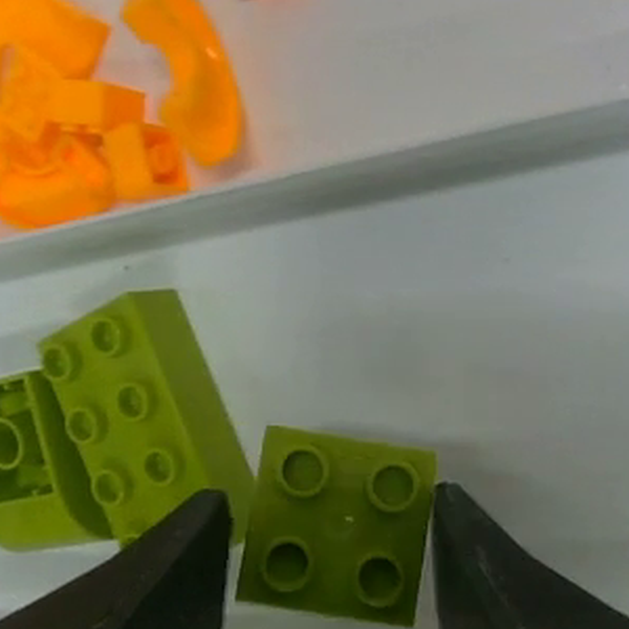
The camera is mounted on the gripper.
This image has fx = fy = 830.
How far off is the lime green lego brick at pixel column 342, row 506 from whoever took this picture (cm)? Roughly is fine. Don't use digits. fifteen centimetres
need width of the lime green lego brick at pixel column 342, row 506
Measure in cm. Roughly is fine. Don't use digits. three centimetres
